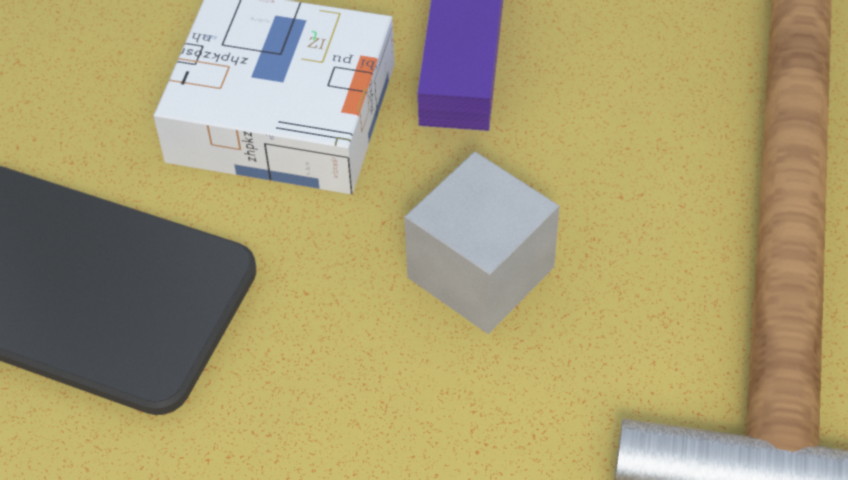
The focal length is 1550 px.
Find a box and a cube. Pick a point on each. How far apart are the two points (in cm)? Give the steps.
Box: pixel (277, 92), depth ≈ 60.8 cm
Cube: pixel (481, 241), depth ≈ 55.2 cm
Gap across the image ≈ 9.7 cm
Depth gap = 60.8 − 55.2 = 5.6 cm
Straight-line distance = √(gap across the image² + depth gap²) = √(9.7² + 5.6²) = 11.2 cm
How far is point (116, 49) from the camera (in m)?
0.665
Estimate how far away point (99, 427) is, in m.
0.556
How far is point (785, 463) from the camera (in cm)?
51.3
